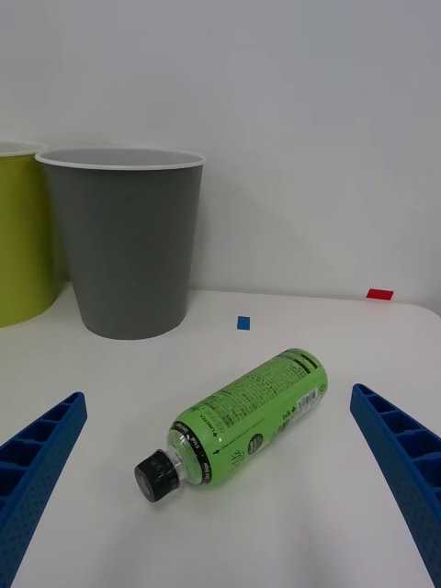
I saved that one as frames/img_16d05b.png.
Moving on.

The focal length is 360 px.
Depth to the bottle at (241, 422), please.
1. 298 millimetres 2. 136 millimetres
1
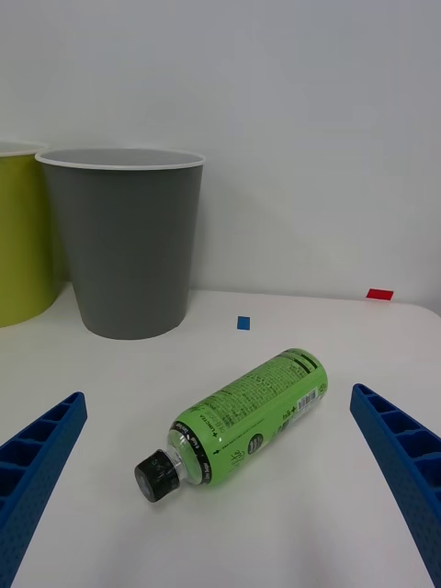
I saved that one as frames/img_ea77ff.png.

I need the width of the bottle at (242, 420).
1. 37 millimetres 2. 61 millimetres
2
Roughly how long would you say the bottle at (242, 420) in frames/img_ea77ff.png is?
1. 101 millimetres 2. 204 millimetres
2
